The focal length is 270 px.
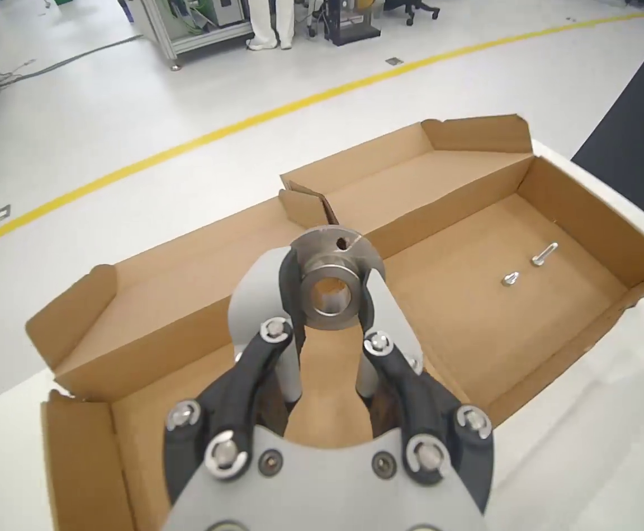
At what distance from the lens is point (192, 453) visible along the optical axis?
0.061m

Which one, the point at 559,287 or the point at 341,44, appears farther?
the point at 341,44

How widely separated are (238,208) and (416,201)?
1305 mm

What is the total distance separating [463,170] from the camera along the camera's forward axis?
0.378 meters

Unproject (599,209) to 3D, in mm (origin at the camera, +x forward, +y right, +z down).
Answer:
(318, 357, -73)

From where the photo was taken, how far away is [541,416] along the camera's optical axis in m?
0.250

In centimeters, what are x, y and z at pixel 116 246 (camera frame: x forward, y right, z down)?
(138.2, -107.5, -10.2)

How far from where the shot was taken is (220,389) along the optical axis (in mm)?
78

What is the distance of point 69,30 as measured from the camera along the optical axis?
3.061m

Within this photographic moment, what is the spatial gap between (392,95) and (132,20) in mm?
3245

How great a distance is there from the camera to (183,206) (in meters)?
1.505

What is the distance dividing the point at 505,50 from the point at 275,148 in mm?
2576

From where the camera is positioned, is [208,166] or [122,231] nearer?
[122,231]

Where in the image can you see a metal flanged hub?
(328, 280)

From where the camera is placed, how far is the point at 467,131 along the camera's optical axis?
455 mm

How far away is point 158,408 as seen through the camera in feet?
0.896

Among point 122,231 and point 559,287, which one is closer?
point 559,287

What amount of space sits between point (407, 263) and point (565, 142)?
2251 mm
